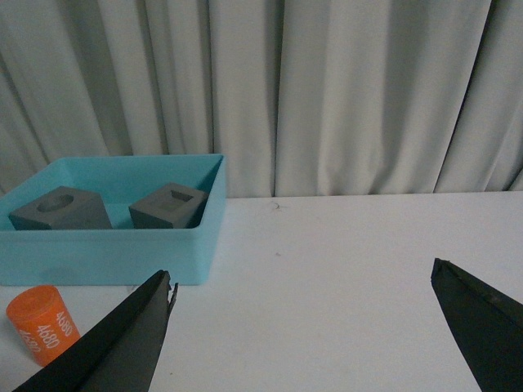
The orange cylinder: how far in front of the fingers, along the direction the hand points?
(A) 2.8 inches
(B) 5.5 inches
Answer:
B
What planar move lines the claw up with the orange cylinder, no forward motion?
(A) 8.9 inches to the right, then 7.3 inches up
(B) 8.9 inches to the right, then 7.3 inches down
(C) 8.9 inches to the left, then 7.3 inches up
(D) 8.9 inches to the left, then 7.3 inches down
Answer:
D
